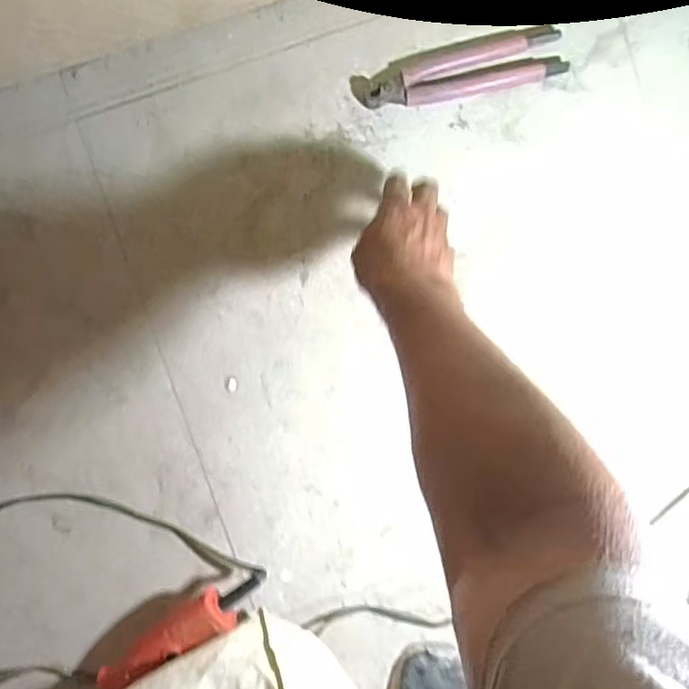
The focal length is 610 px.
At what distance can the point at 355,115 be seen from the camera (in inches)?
26.26

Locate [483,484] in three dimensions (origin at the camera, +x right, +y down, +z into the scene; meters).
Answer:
(0.068, 0.068, 0.296)

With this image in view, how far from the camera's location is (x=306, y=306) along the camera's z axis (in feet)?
2.210

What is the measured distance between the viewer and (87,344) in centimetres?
68.0

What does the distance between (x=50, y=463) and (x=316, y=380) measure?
311 millimetres

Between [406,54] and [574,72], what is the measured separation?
0.604ft

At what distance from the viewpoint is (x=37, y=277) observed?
674 mm

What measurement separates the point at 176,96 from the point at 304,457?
0.421m

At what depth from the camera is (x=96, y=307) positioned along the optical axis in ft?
2.230

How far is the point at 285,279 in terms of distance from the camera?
0.673 meters

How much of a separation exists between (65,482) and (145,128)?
15.84 inches

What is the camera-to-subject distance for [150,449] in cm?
68.3

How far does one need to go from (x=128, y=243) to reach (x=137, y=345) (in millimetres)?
114

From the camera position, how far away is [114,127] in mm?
664

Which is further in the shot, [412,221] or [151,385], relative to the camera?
[151,385]

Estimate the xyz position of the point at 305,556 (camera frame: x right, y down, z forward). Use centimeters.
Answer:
(-4.5, 24.2, 69.4)

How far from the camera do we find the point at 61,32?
2.021ft

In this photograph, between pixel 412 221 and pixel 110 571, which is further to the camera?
pixel 110 571

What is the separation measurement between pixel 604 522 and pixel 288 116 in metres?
0.553

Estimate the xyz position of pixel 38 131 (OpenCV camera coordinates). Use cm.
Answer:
(-33.2, -23.2, 66.2)

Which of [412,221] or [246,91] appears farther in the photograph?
[246,91]
